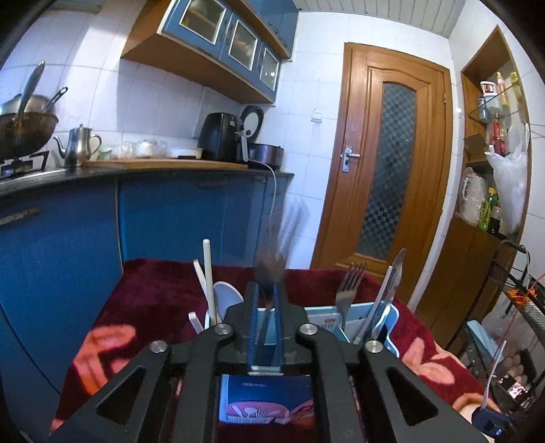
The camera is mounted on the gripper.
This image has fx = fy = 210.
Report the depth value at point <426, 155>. That's 1.055 meters.
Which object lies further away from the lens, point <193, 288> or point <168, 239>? Probably point <168, 239>.
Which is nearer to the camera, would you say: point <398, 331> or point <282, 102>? Should be point <398, 331>.
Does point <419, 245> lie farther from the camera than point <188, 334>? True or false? true
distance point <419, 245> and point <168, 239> roughly 1.516 meters
